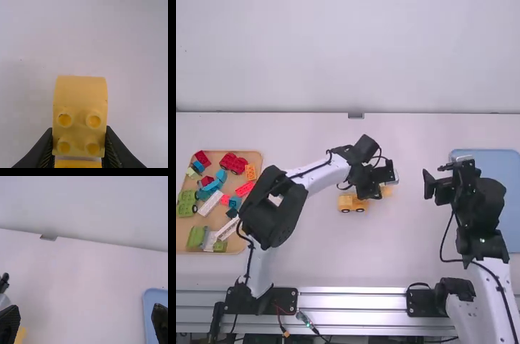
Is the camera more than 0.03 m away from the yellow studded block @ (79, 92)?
yes
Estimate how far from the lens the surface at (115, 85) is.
0.160 m
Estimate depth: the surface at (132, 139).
0.159 m
